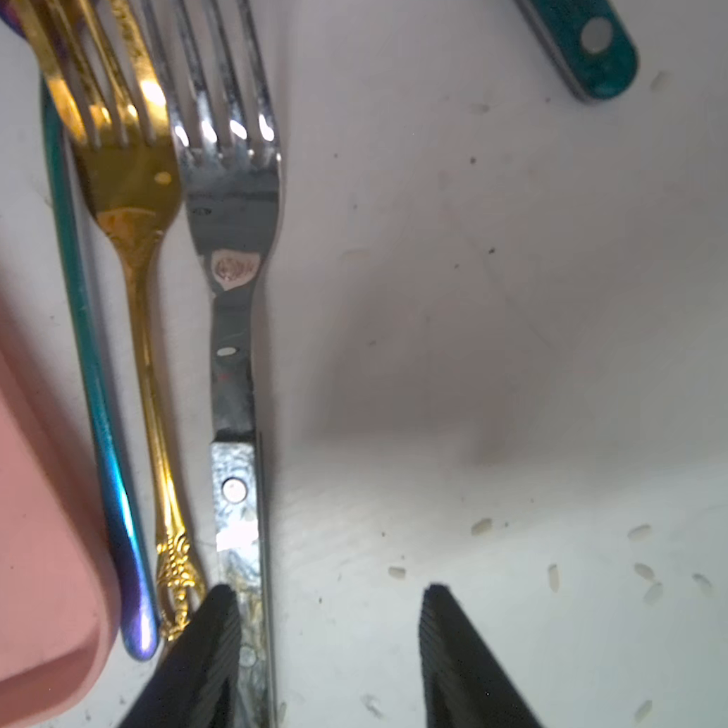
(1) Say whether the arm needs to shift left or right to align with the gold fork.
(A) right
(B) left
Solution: (B)
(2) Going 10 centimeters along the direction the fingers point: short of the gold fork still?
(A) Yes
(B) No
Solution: (B)
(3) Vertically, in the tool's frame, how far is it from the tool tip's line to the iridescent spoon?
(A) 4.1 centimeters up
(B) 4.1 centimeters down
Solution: (B)
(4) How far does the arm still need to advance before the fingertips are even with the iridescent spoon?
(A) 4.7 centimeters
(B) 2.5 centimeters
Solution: (B)
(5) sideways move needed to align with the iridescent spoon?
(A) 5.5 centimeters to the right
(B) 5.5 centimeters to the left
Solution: (B)
